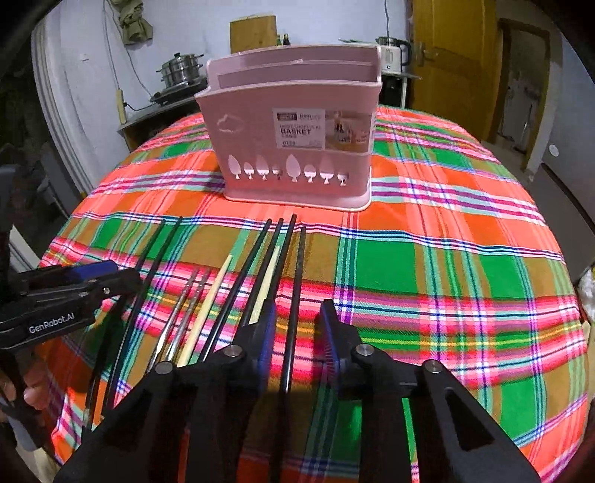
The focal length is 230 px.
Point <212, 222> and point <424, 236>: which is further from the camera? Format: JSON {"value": "point <212, 222>"}
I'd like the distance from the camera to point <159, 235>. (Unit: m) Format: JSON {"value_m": 0.196}
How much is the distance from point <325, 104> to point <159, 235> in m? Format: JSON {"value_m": 0.187}
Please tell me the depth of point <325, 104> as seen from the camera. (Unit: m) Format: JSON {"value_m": 0.130}
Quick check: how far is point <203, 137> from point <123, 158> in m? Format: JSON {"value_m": 1.227}
